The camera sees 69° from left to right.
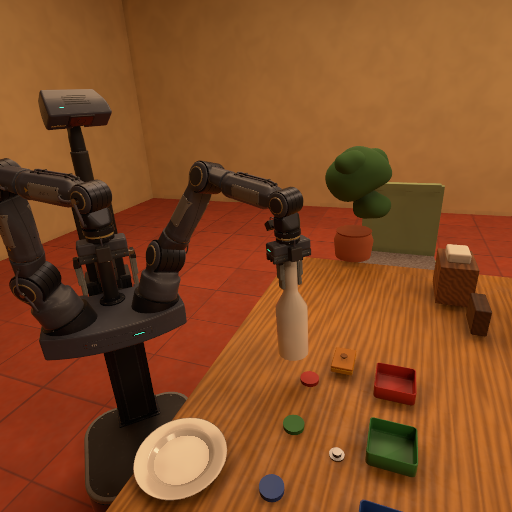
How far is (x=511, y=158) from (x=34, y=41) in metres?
5.989

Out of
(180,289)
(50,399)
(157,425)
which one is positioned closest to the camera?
(157,425)

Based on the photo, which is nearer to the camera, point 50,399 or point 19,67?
point 50,399

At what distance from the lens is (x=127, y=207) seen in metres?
6.182

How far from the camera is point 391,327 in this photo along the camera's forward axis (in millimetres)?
1352

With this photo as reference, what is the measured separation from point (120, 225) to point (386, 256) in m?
3.979

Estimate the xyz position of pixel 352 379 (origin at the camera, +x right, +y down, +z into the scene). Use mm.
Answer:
(292, 373, 1115)

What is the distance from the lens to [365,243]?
1.831 meters

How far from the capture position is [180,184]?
6.483 meters

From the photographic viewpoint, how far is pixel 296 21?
4.883 metres

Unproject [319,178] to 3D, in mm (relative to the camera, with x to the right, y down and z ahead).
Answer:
(959, -1171, 5568)

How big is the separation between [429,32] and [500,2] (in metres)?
0.728

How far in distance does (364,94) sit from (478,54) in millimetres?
1326

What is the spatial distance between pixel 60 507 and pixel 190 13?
591.7cm

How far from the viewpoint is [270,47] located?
201.47 inches

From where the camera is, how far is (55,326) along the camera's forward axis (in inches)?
45.33

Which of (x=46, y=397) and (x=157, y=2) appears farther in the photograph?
(x=157, y=2)

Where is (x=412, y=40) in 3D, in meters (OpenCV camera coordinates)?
(1.917, -2.640, 4.515)

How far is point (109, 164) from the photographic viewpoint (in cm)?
570.7

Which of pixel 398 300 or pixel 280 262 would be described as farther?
pixel 398 300

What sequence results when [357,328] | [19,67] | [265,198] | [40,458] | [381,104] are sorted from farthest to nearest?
1. [381,104]
2. [19,67]
3. [40,458]
4. [357,328]
5. [265,198]

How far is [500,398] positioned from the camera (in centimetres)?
101.9

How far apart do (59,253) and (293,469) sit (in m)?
4.328
